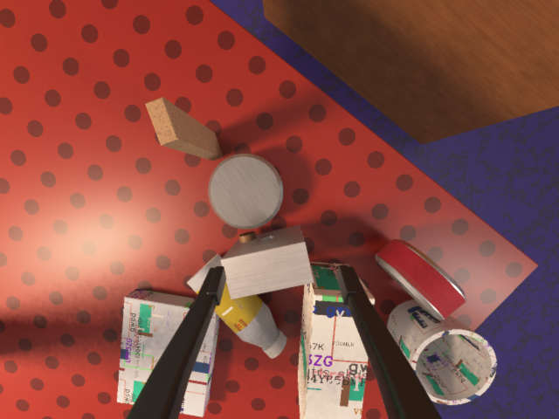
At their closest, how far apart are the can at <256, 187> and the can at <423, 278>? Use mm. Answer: 122
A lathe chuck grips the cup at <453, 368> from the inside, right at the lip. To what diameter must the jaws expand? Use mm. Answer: 75
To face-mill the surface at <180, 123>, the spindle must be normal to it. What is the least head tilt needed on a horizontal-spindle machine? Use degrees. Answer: 0
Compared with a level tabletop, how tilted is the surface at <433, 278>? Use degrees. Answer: 23
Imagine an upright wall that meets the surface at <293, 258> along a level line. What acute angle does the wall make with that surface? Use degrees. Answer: 90
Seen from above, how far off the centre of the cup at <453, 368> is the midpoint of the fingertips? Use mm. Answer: 217
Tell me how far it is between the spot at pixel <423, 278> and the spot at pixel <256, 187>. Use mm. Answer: 184
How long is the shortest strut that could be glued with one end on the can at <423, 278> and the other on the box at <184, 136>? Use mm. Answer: 212
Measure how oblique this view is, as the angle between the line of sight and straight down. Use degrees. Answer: 7
